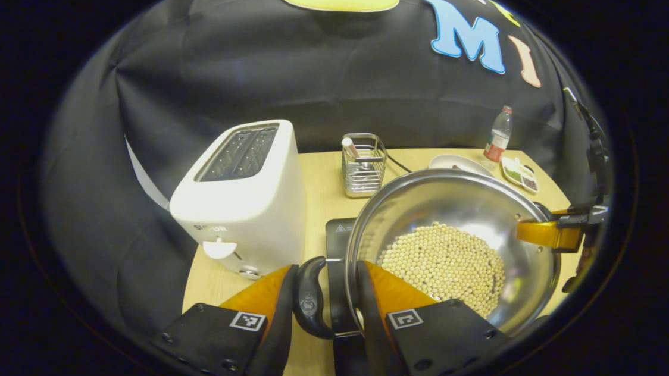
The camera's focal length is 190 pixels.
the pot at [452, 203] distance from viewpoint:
9 in
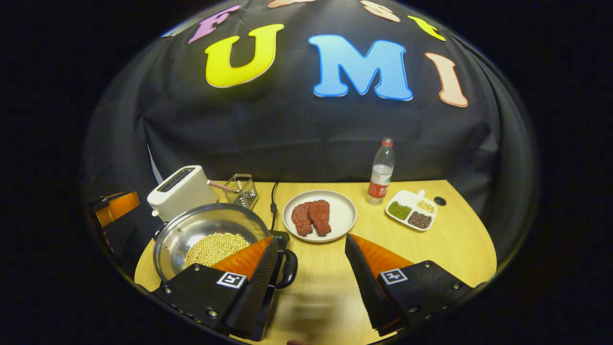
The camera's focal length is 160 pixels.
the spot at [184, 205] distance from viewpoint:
12 in
